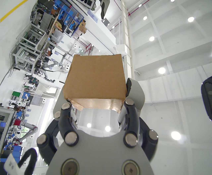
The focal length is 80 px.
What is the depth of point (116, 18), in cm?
609.2
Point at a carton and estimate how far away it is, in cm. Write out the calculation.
Location: (94, 77)
Edge pixels: (66, 80), (125, 84)
Size in the image = √((125 − 66)² + (84 − 80)²) = 59 px
True size ≈ 8.0 cm
Depth = focal length × true size ÷ size in the image = 80 × 8.0 ÷ 59 = 10.8 cm
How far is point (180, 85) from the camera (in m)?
3.08
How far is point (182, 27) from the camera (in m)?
3.25
